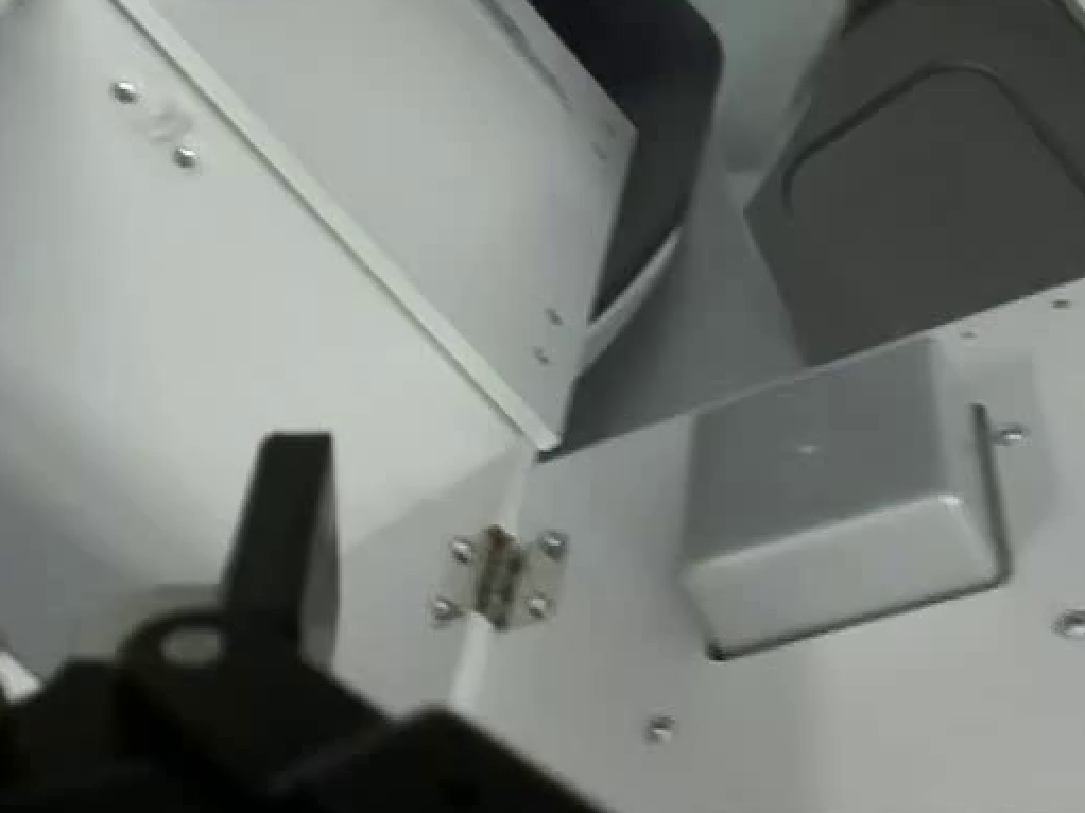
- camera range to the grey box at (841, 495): 41.6 centimeters
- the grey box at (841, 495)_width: 8.6 centimeters
